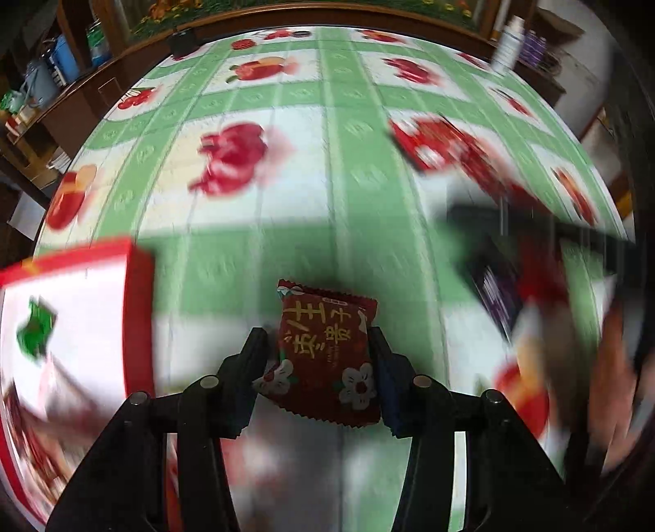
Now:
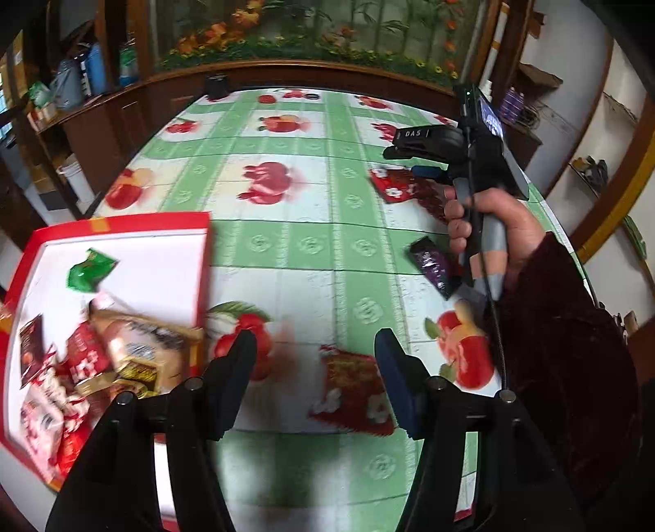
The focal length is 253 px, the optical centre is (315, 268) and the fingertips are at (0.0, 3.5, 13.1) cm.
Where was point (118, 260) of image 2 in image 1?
[56, 312]
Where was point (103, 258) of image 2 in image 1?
[43, 311]
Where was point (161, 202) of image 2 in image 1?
[99, 214]
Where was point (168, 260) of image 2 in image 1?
[98, 311]
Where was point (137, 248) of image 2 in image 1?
[72, 292]
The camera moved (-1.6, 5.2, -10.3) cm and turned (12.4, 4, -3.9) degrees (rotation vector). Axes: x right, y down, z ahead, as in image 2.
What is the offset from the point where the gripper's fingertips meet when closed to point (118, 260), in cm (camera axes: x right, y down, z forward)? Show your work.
Same point in image 1: (56, 312)
Lens distortion: too large to triangulate
Depth: about 19.4 cm
Right of the camera: about -19.4 cm
Down from the camera: about -0.8 cm
From the fingertips = (right, down, depth) - fingertips = (-19.4, -0.8, 19.4) - (0.0, 3.5, 13.1) = (-19.4, -4.3, 6.3) cm
Is that point where the fingertips would close? no
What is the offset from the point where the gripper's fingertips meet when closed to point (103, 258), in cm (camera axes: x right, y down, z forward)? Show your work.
Same point in image 1: (43, 311)
Lens distortion: too large to triangulate
Depth: about 18.6 cm
Right of the camera: about -21.1 cm
Down from the camera: about -1.0 cm
From the fingertips = (right, down, depth) - fingertips = (-21.1, -1.0, 18.6) - (0.0, 3.5, 13.1) = (-21.1, -4.5, 5.5) cm
Is that point where the fingertips would close? no
